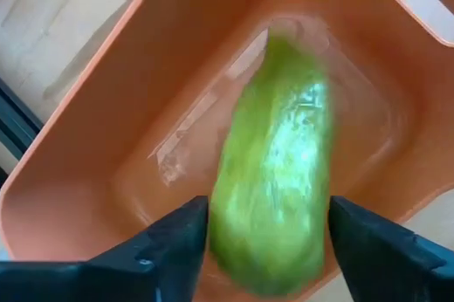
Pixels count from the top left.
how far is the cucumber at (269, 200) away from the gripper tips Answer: 0.022 metres.
